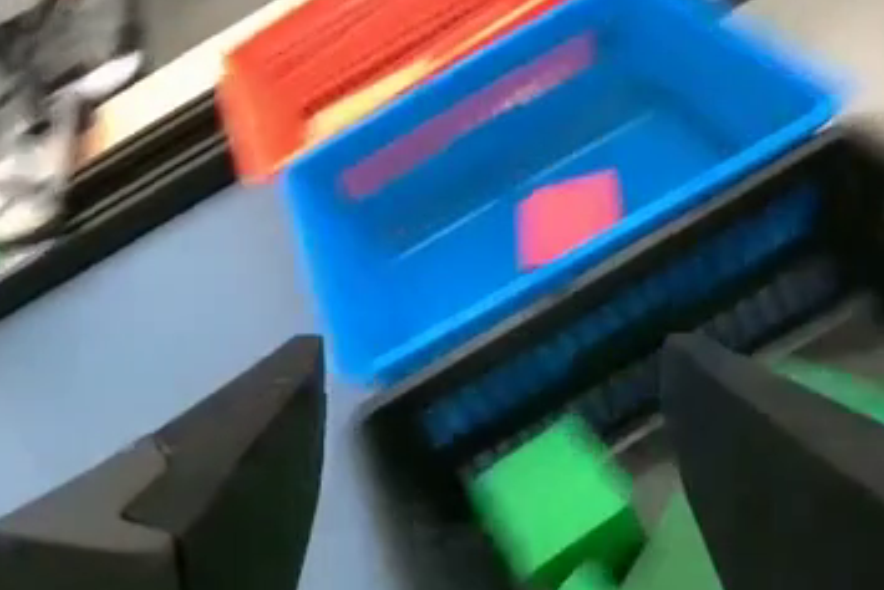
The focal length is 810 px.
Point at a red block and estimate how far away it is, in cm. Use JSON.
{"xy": [571, 210], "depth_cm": 25.3}
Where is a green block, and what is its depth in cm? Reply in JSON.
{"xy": [554, 494], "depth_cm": 18.9}
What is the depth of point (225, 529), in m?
0.066
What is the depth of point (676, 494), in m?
0.200
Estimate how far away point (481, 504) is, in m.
0.208
